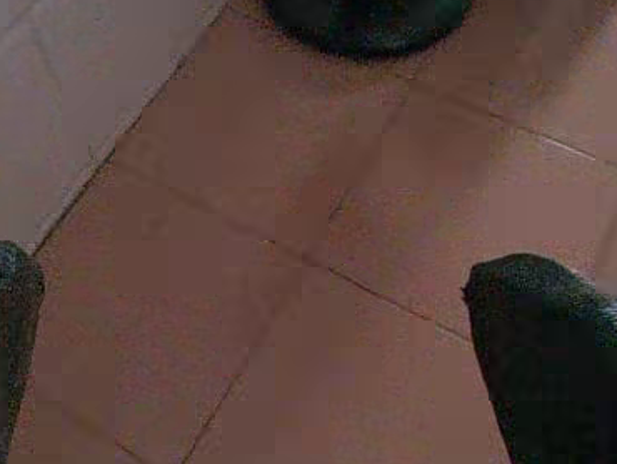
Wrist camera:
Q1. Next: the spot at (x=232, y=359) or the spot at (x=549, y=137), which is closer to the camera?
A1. spot at (x=232, y=359)

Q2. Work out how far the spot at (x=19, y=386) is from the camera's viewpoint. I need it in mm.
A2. 85

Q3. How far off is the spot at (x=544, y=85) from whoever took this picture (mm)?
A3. 923

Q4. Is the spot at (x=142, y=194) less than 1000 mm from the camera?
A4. yes

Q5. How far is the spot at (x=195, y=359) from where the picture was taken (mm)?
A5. 753

